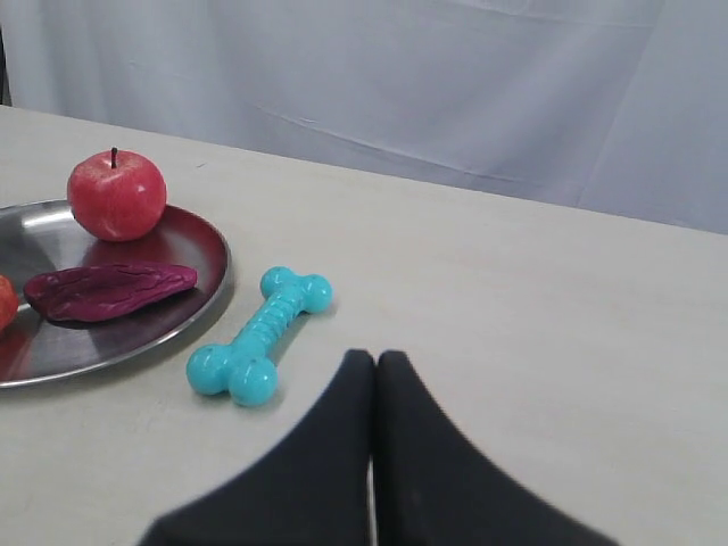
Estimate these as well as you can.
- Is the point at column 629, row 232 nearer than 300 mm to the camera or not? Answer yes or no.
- no
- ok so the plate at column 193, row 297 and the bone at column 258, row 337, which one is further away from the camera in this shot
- the plate
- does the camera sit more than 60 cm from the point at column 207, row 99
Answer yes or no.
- yes
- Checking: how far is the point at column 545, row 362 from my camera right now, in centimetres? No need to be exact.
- 42 cm
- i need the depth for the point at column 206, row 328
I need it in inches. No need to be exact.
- 17 in
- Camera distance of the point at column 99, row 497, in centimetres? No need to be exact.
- 30 cm
